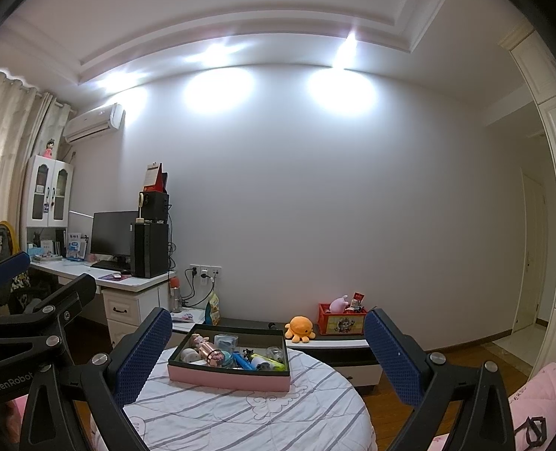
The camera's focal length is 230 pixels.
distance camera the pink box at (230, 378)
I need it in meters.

It's 0.41 m away.

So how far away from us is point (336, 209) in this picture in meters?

I'd say 1.65 m.

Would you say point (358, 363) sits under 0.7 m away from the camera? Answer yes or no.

No.

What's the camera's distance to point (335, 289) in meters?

I'd say 1.62 m.

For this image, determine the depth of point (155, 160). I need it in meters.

Close to 1.70 m.

